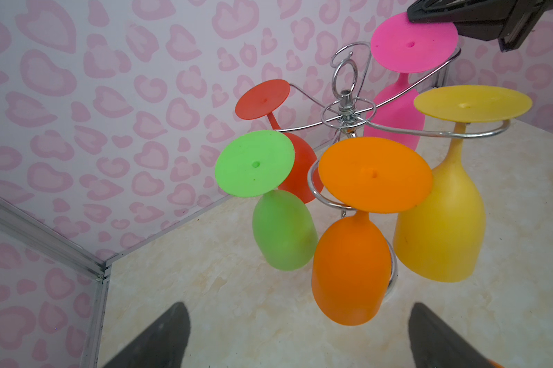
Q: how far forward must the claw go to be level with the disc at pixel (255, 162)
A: 142 mm
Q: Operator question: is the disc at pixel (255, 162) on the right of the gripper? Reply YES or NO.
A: NO
